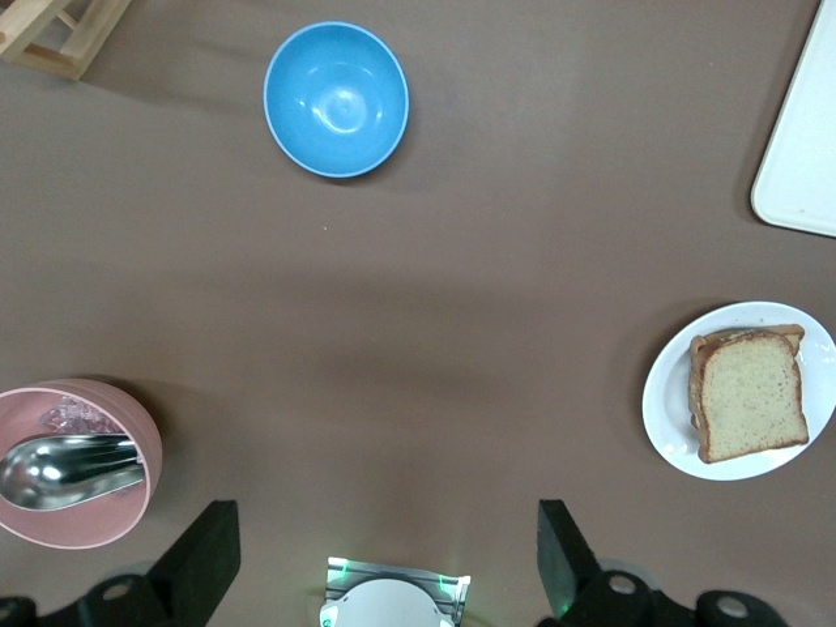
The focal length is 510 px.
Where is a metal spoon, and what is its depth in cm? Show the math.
Position in the image: (65, 472)
Opposite edges: (68, 436), (74, 504)
Size in pixels = sqrt((74 - 68)^2 + (504 - 436)^2) = 68 px
Real size ≈ 8.0 cm
Distance from the camera = focal length * real size / size in pixels = 510 * 8.0 / 68 = 60.0 cm
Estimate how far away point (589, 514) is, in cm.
66.0
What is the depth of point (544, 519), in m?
0.14
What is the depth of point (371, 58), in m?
0.48
